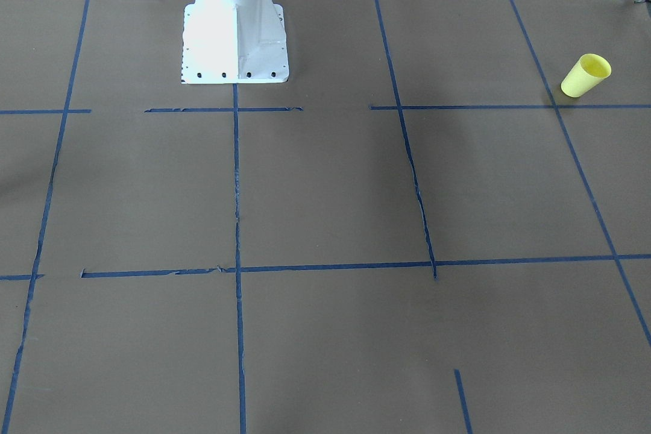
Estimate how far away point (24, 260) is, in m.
0.823
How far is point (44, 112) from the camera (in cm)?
96.7
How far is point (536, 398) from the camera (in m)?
0.759
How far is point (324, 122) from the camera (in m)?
0.997
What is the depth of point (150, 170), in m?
0.920
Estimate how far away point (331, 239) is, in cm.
87.2
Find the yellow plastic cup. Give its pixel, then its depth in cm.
(590, 69), 102.2 cm
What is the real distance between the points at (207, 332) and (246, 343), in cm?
7.7
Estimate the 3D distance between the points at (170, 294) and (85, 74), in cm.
60.0
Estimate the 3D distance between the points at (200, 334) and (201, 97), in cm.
55.7
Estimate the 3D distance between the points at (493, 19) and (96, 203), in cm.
116.5
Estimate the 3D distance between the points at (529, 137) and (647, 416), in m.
0.614
